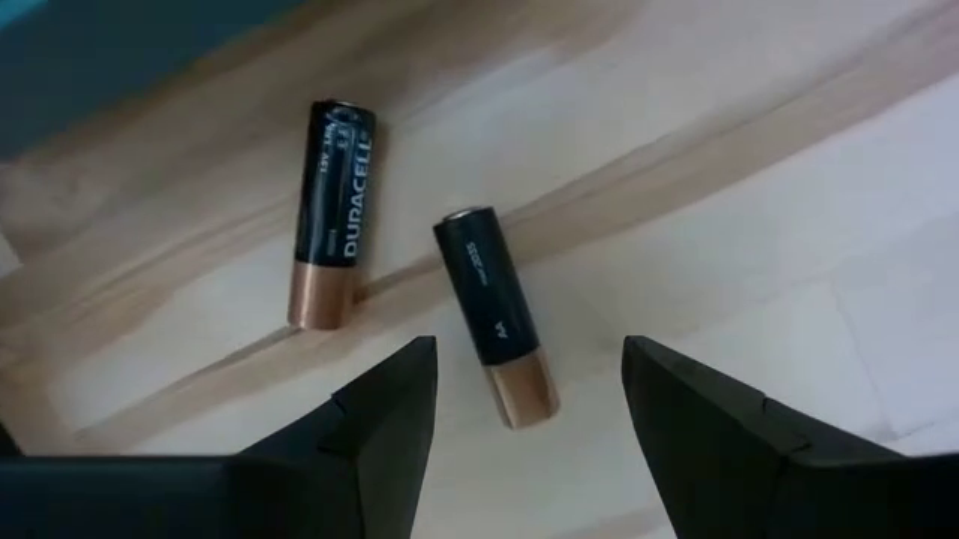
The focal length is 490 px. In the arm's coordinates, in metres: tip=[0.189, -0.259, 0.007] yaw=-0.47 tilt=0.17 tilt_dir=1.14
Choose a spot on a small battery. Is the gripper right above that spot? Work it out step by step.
Small battery: at (471, 240)
Spot straight below the gripper: (527, 351)
Error right in the picture ≈ -0.012 m
Error up in the picture ≈ 0.026 m
Picture right, in the arm's axes = (cos(yaw), sin(yaw)) = (cos(-0.47), sin(-0.47)) = (0.892, -0.453)
Picture up, in the arm's axes = (-sin(yaw), cos(yaw)) = (0.453, 0.892)
Move = error right × picture right + error up × picture up = -0.012 × (0.892, -0.453) + 0.026 × (0.453, 0.892) = (0.001, 0.029) m
New position = tip + move = (0.189, -0.259) + (0.001, 0.029) = (0.190, -0.230) m
Length of the move = √(0.001² + 0.029²) = 0.029 m
Lined up (within 0.02 m)? 0.029 ≥ 0.02, so no
